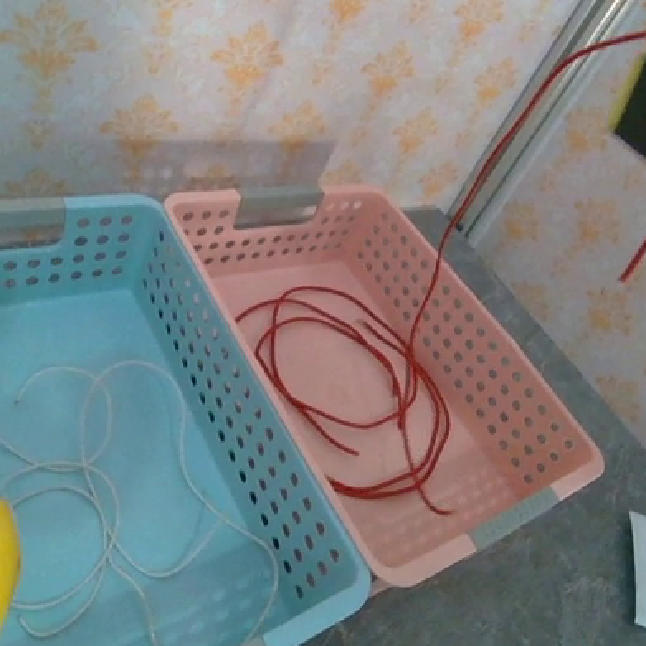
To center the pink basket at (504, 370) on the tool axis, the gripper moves 13.1 centimetres to the right and 19.7 centimetres down.
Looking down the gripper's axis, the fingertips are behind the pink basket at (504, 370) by 34.7 centimetres.
